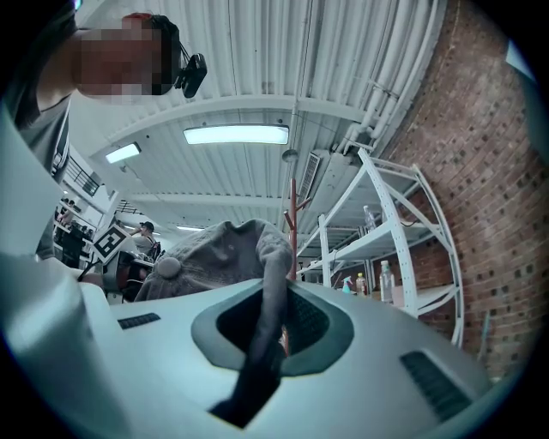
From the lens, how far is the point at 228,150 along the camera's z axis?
5.950 feet

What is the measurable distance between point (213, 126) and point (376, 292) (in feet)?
6.567

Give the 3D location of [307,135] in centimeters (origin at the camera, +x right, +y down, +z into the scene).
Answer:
(43.5, -110.1, 154.2)

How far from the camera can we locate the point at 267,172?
2.183 m

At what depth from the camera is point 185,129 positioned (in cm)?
113.0

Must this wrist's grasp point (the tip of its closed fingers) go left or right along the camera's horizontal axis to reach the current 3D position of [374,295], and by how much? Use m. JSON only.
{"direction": "right", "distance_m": 0.644}

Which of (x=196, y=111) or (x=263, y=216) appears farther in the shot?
(x=263, y=216)

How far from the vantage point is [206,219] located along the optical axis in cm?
404.8

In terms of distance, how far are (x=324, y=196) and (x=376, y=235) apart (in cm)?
160.0

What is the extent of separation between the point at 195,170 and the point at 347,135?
2.568 m

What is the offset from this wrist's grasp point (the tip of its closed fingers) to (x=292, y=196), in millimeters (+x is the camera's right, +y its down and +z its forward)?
(96, -163, 561)

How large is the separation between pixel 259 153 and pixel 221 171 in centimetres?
86.0

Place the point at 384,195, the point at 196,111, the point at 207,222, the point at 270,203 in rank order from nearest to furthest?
the point at 384,195, the point at 196,111, the point at 270,203, the point at 207,222

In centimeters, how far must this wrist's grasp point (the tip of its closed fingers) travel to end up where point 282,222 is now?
360.3

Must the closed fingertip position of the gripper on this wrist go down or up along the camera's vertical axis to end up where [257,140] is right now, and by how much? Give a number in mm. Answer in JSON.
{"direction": "up", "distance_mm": 886}

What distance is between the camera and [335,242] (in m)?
2.090

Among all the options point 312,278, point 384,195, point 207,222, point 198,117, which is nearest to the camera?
point 384,195

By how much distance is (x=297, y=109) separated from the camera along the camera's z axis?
1.082m

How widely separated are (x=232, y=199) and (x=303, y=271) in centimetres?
210.9

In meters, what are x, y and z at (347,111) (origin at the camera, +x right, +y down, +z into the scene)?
(0.772, -1.127, 1.039)

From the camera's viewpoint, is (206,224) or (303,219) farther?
(206,224)

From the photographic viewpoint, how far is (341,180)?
172.8 centimetres

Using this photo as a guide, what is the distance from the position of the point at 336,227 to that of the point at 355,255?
1.963 feet

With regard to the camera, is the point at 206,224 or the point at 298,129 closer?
the point at 298,129

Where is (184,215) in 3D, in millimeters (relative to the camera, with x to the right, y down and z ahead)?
(-3085, -75, 3865)

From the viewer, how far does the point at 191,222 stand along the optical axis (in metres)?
4.227

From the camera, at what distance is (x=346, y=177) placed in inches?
65.78
